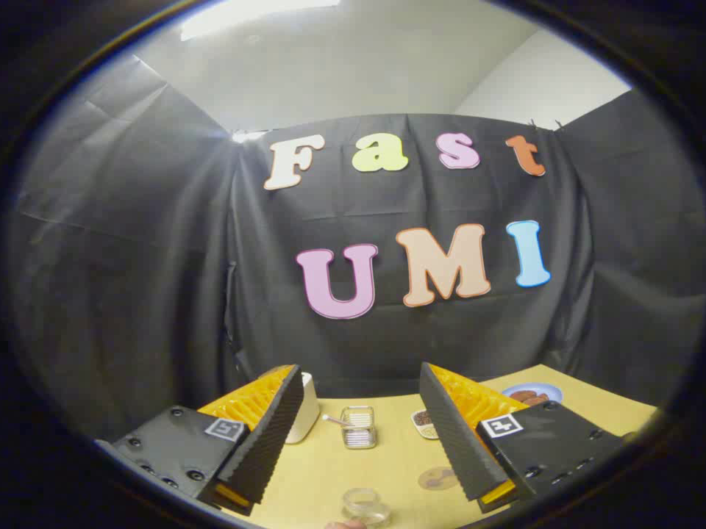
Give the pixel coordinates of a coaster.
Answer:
(437, 478)

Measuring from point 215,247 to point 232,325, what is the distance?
349 mm

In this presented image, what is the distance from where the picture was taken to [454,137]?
854 mm

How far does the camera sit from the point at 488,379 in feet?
2.308

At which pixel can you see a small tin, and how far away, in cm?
(358, 427), 39.5 cm

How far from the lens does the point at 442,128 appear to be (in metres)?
0.861

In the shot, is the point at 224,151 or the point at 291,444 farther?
the point at 224,151

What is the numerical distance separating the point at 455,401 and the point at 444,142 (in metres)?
1.079

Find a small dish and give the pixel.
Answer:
(422,421)

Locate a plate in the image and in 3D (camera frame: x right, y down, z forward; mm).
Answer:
[531,393], at (484, 402, 427)

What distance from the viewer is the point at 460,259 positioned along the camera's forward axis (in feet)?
2.531

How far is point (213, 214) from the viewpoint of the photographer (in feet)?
2.804

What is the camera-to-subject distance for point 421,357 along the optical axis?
743 millimetres

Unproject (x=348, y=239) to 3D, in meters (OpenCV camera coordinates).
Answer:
(-0.014, -0.097, 0.824)

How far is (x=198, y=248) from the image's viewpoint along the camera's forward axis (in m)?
0.780

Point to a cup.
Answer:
(364,506)

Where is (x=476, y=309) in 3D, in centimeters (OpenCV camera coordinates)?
(43.0, 17.8, 74.6)

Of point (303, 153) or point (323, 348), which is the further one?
point (303, 153)

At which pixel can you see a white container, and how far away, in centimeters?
[307,412], 43.5 centimeters

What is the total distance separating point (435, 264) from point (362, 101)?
4.703 feet

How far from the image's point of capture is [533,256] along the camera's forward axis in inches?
29.54

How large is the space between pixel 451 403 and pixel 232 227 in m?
0.995

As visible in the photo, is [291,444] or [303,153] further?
[303,153]
